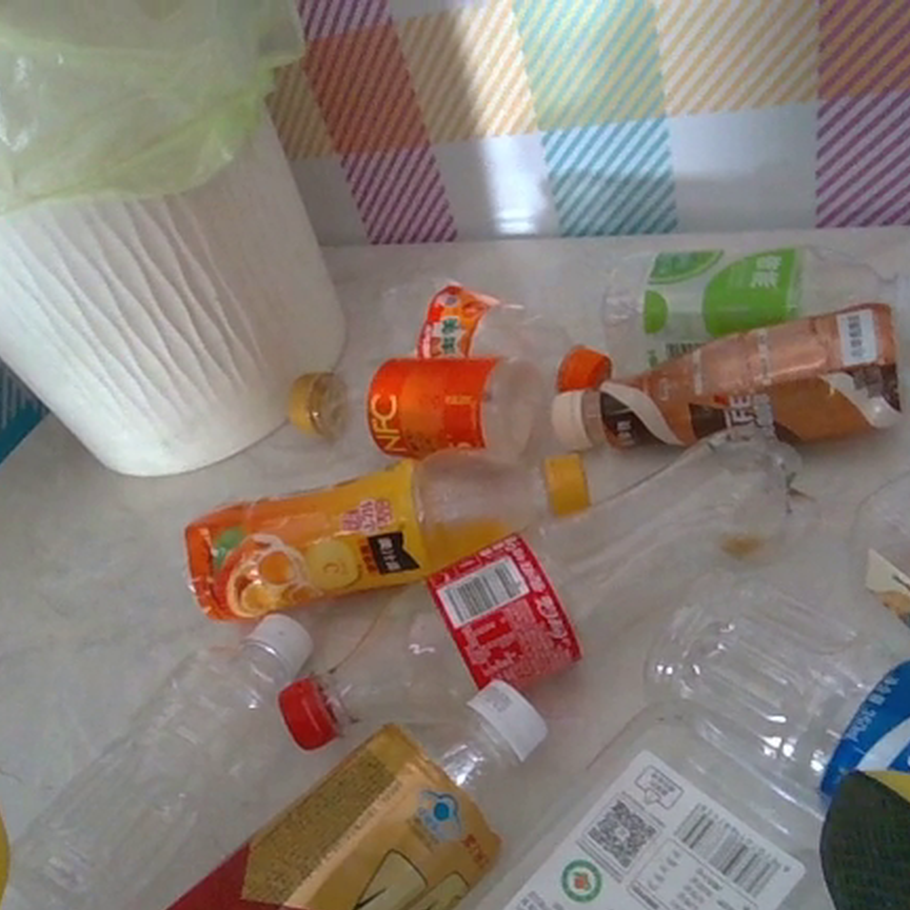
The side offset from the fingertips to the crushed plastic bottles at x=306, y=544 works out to 1.9 inches to the left.
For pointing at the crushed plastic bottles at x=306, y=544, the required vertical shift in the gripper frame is down.
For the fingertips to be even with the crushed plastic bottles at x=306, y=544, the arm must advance 11.4 inches.
